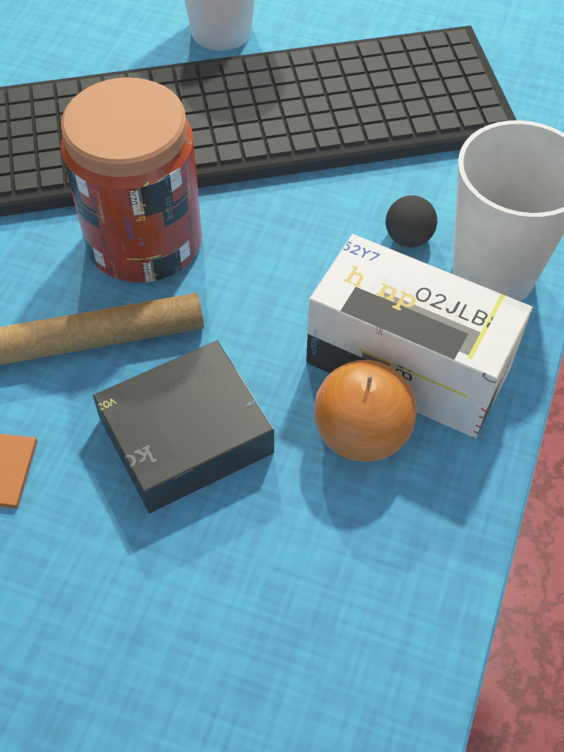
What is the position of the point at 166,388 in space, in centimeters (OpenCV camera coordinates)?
(-7.1, 0.8, 59.9)

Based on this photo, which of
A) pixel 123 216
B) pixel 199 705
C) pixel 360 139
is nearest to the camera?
pixel 199 705

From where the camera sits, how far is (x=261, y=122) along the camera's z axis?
0.75m

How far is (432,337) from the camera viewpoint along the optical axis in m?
0.57

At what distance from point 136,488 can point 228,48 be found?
0.42 meters

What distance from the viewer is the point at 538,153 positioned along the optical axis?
2.077 feet

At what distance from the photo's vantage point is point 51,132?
2.440ft

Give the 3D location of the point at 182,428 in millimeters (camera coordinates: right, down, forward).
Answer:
(-60, 32, 584)

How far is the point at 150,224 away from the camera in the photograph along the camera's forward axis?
63.0 cm

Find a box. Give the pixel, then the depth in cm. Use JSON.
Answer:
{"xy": [417, 330], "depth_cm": 57.6}

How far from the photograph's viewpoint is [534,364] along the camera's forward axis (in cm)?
64.8

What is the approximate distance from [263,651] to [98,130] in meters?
0.33

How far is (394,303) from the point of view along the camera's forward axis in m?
0.59

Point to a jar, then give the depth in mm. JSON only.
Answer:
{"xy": [133, 178], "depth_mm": 598}

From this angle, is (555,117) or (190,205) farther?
(555,117)

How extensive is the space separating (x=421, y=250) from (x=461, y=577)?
24.8 centimetres

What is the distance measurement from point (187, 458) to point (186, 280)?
0.532 feet

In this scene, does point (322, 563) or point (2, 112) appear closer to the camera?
point (322, 563)

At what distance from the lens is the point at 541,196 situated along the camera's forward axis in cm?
65.2
